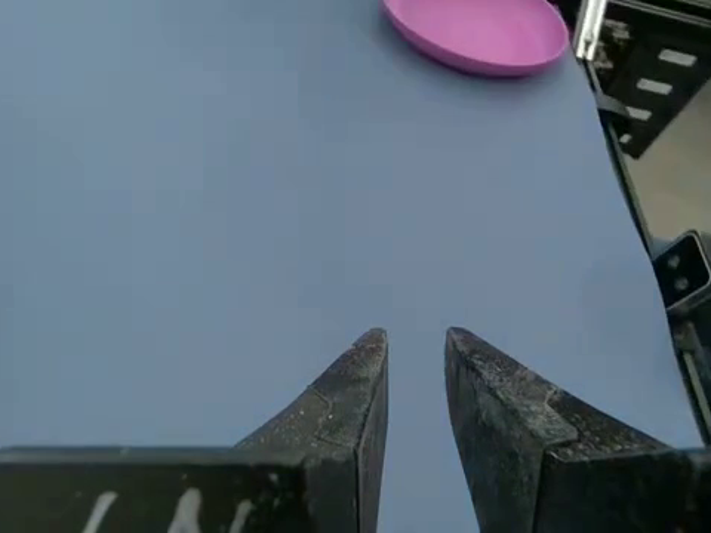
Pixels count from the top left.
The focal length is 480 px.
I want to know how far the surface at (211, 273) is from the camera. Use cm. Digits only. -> 27.9
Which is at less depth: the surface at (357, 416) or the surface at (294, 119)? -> surface at (357, 416)
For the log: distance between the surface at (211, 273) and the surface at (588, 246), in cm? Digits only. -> 26.2
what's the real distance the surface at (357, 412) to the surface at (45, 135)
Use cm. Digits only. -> 33.9
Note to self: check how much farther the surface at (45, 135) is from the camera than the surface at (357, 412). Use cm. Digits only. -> 25.1
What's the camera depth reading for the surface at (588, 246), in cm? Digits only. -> 34.3
